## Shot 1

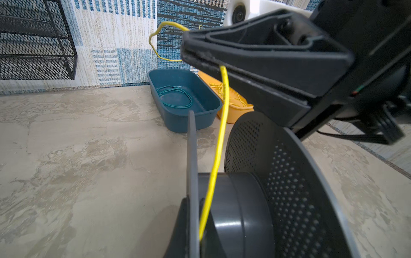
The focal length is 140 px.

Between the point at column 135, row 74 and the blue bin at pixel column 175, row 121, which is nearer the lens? blue bin at pixel column 175, row 121
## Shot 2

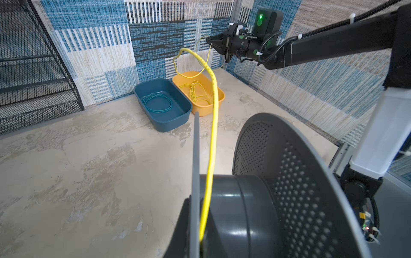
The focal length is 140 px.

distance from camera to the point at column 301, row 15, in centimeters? 57.8
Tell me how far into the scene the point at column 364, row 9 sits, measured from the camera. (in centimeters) 45.6
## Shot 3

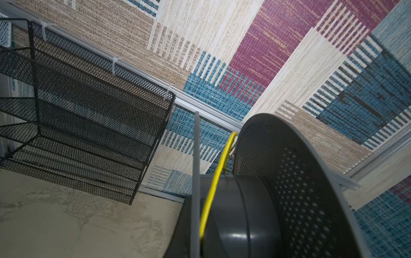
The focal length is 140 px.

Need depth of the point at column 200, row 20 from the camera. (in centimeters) 33.0
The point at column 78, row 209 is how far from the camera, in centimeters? 41.1
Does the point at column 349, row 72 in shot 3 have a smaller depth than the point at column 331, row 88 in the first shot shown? no
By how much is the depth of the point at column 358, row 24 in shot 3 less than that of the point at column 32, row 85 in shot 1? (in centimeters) 6.0
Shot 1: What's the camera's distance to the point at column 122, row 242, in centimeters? 19.8
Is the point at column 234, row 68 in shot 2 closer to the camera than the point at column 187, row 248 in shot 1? no
